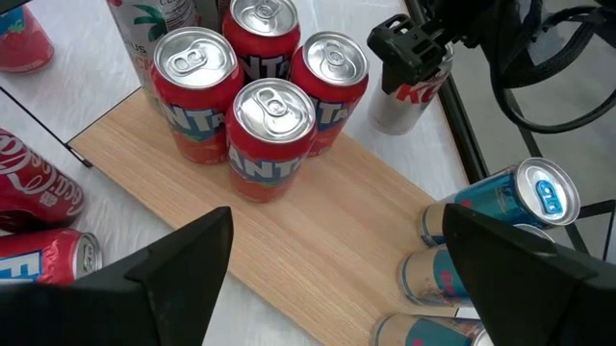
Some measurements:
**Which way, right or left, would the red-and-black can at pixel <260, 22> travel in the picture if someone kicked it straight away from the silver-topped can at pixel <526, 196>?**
Left.

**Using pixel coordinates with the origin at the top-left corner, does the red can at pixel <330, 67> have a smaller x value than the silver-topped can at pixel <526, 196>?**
Yes.

